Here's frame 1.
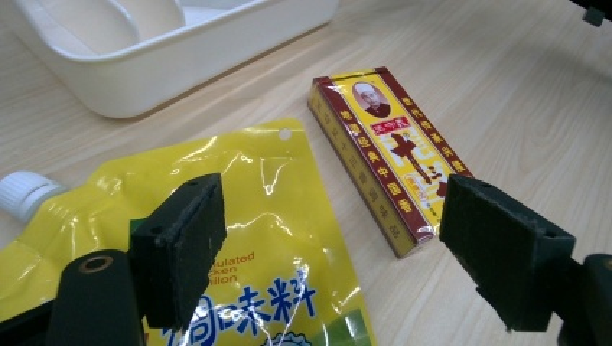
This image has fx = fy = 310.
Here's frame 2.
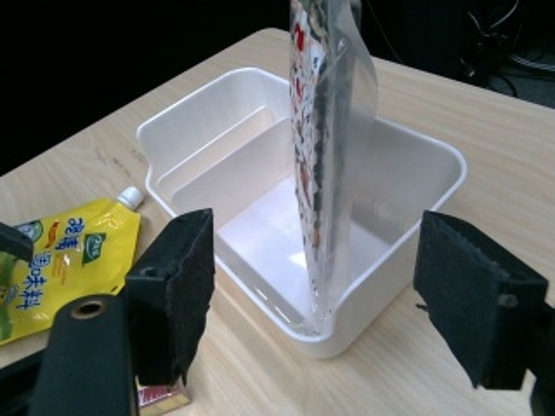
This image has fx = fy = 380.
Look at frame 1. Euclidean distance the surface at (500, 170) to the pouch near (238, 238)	7.3 inches.
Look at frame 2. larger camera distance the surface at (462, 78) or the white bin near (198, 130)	The surface at (462, 78).
